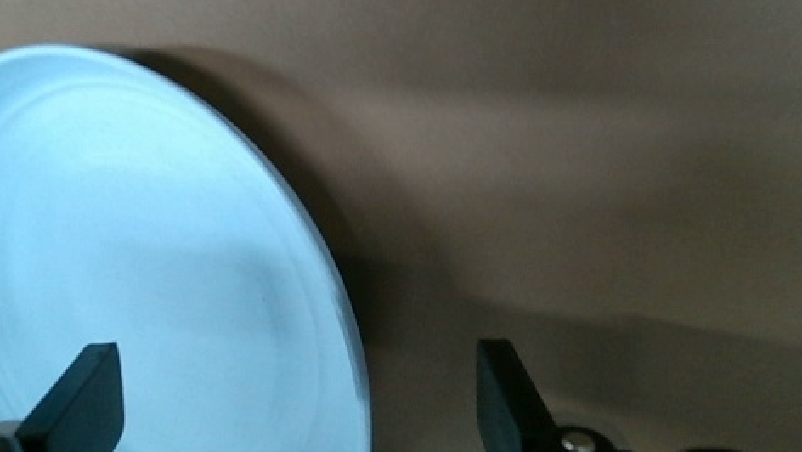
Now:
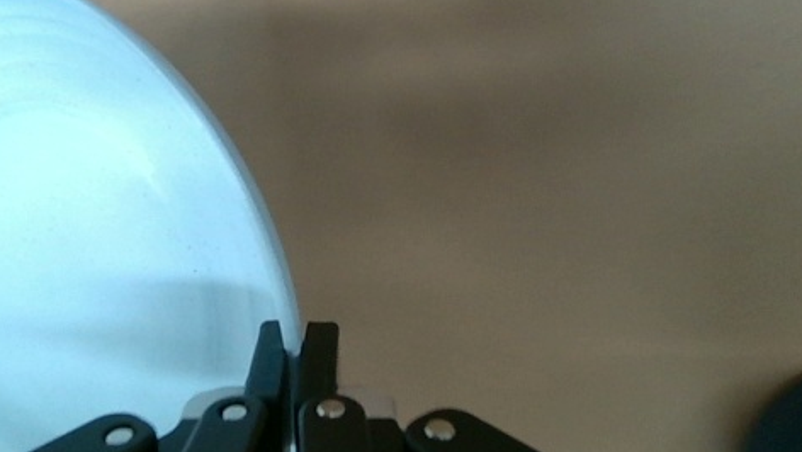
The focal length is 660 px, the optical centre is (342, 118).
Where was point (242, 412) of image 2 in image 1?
on the gripper
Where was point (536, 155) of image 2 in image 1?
[262, 67]
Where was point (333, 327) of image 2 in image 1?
on the gripper
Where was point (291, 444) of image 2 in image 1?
on the gripper
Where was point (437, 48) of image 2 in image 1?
out of view
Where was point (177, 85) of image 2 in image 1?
moved
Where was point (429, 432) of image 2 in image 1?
on the gripper
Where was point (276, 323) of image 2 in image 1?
on the gripper
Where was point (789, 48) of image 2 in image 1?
out of view
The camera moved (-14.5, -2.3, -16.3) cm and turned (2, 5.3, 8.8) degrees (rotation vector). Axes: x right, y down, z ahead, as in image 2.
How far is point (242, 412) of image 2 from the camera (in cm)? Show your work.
Match in image 1: it moves with the camera, so can't triangulate
Depth ≈ 11.7 cm
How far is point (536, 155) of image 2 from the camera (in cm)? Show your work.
Match in image 1: (262, 67)
Lens distortion: small
Without the rotation = (262, 67) rotated by (-2, -5.3, -8.8) degrees = (194, 107)
Parallax in x = 194 − 536 = -342 px
Pixels from centre = 194 − 342 = -148 px
Depth = (focal length × move right − pixels from centre × move ahead) / parallax = (660 × (-14.5) − (-148) × (-16.3)) / (-342) = (-9570 − 2412.4) / (-342) = -11982.4 / (-342) = 35.0 cm
